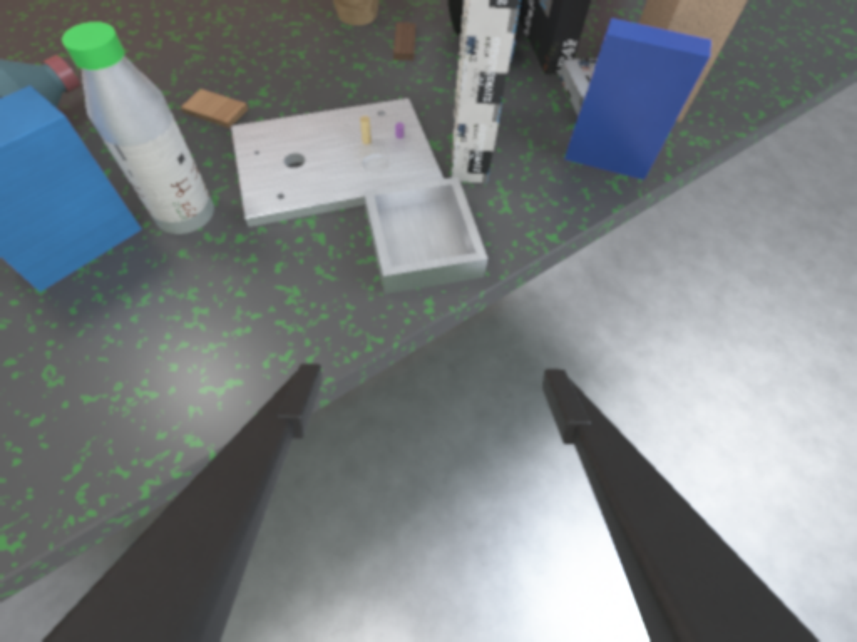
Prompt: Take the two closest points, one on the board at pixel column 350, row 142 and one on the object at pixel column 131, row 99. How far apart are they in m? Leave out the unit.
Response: 0.027

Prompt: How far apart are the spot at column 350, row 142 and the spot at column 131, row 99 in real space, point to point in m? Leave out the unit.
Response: 0.194

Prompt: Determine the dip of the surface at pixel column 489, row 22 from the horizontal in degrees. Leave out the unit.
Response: 90

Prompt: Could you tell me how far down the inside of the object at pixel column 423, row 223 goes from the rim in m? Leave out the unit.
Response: 0.018

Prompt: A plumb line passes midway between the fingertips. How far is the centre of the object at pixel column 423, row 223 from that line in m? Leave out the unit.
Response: 0.219

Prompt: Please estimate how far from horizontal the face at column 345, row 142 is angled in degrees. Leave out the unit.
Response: 0

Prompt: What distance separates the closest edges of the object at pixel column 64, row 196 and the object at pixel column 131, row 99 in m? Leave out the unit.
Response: 0.013

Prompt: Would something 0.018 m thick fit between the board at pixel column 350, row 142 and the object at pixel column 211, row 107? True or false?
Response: false

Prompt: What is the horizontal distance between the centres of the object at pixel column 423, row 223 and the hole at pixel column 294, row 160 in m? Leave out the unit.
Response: 0.147

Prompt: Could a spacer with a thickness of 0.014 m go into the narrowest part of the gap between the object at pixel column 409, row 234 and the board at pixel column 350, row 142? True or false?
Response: false

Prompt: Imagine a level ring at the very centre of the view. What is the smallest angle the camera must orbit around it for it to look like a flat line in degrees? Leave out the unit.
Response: 59

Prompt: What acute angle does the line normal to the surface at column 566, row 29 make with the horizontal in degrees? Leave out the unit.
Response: 0

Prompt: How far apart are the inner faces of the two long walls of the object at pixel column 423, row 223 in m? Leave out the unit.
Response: 0.069

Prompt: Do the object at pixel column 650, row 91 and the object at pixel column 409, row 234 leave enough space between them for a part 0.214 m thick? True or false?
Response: false

